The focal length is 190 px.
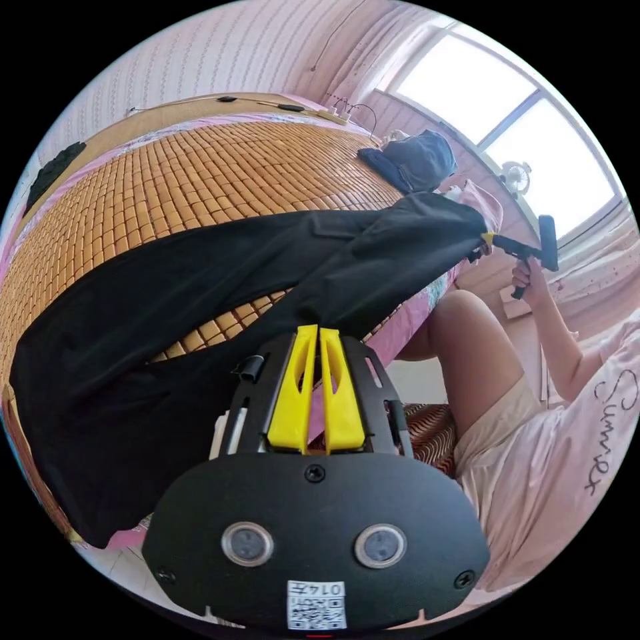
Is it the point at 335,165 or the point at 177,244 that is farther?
the point at 335,165

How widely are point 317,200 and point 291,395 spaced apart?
1.265ft

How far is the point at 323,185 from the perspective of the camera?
0.362m

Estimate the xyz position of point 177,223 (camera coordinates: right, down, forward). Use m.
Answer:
(-0.228, -0.160, 0.212)

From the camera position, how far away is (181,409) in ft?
0.508

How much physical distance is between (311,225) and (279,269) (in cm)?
10.8

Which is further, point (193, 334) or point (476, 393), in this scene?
point (476, 393)

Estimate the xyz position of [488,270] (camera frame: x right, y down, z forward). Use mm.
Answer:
(1433, -491, 1210)

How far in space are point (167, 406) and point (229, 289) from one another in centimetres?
15.3

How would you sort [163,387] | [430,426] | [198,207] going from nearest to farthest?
1. [163,387]
2. [198,207]
3. [430,426]

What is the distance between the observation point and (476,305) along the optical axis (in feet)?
1.184

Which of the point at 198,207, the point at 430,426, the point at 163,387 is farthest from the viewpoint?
the point at 430,426

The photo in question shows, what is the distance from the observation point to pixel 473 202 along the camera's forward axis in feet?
1.562

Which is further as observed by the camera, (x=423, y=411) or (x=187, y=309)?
(x=423, y=411)

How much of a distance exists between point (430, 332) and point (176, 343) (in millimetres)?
512

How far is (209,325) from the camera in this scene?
0.645ft

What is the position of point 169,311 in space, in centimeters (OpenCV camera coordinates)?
(-17.8, -1.9, 17.5)

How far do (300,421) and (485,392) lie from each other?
41.8 centimetres

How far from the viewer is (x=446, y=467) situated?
26.9cm

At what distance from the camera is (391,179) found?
49.5cm

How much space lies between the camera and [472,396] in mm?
310

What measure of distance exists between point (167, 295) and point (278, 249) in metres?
0.161

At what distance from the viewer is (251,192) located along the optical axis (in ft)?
0.944
